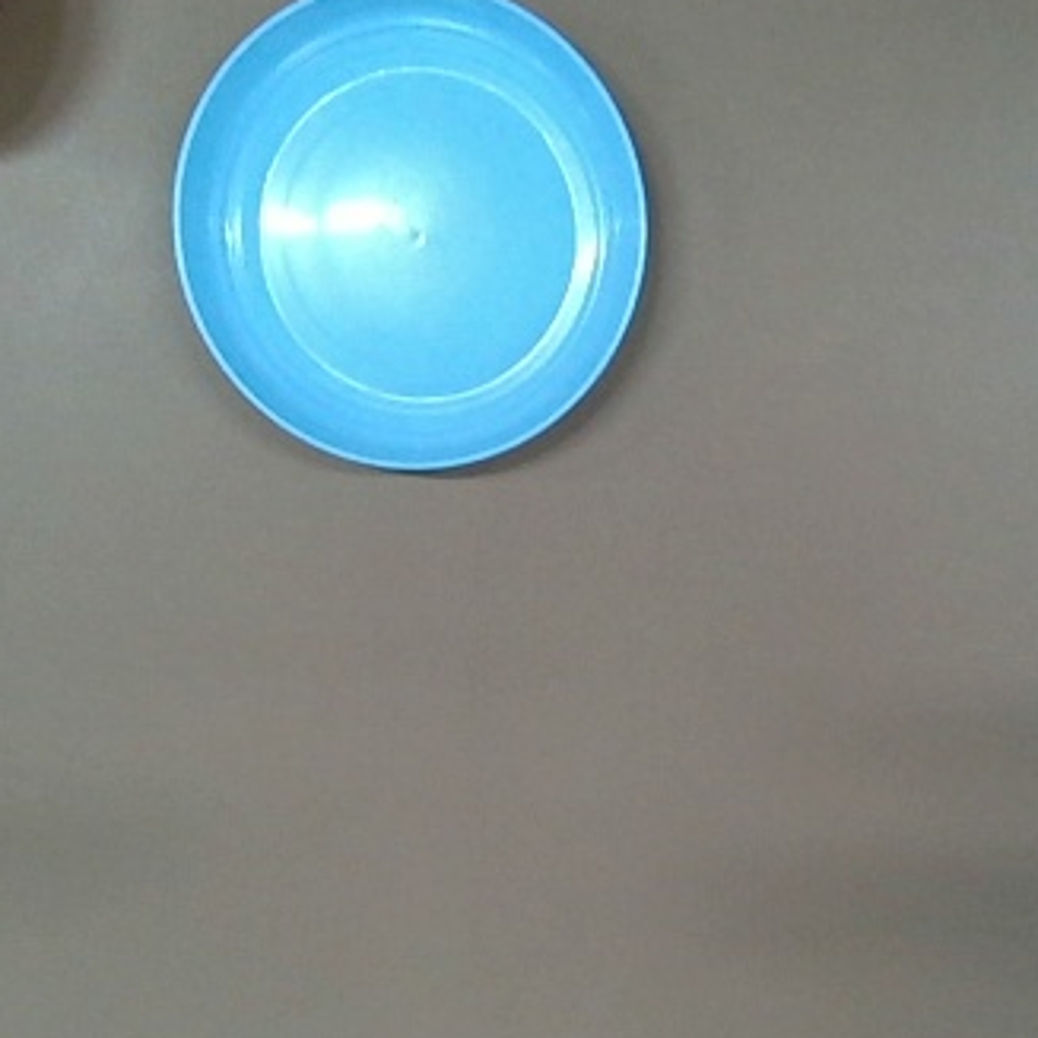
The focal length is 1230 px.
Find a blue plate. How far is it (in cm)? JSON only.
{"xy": [411, 192], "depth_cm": 52.8}
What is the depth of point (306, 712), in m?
0.581
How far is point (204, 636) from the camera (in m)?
0.573
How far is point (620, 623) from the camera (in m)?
0.572
